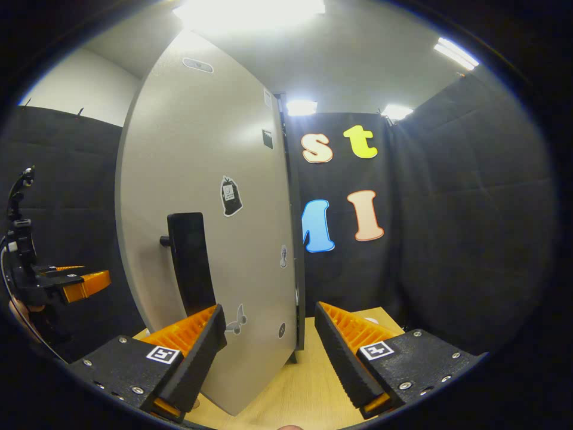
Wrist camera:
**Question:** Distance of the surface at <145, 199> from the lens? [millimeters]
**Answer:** 113mm from the camera.

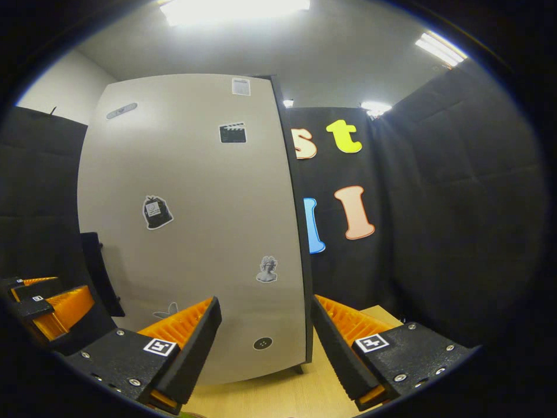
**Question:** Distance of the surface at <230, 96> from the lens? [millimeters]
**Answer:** 275mm from the camera.

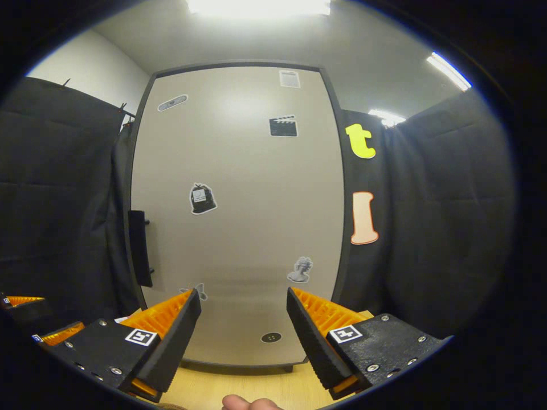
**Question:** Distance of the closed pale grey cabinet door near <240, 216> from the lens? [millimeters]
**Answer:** 283mm from the camera.

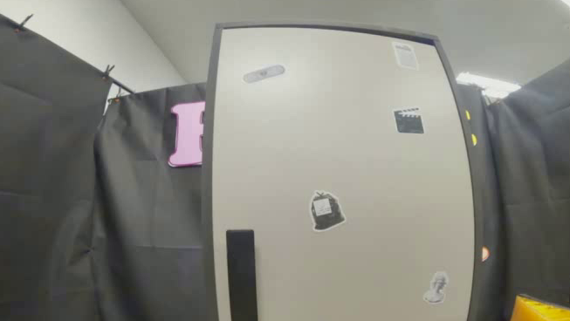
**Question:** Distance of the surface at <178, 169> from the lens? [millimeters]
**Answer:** 1071mm from the camera.

